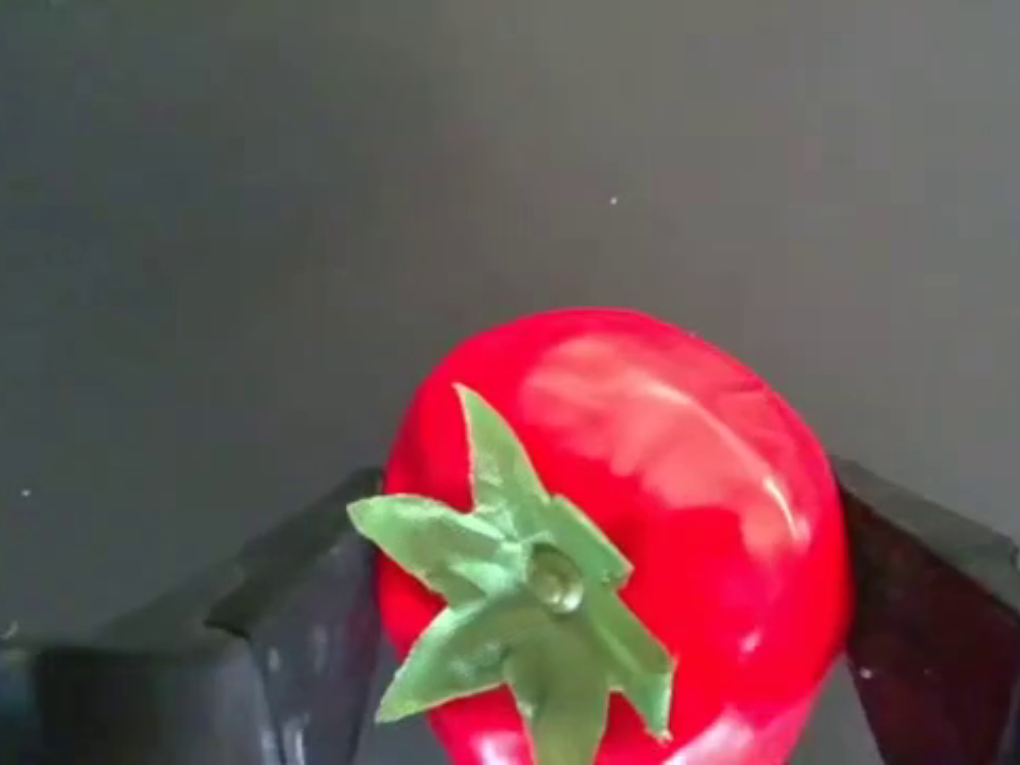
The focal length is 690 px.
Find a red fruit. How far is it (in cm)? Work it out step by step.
Pixel: (659, 434)
Edge pixels: (493, 327), (802, 723)
Apparent size = √((802 - 493)² + (723 - 327)²) = 502 px
Physical size ≈ 6.2 cm
Depth = focal length × physical size / apparent size = 690 × 6.2 / 502 = 8.5 cm
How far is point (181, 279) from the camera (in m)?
0.155
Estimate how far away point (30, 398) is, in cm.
15.6
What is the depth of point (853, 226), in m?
0.139
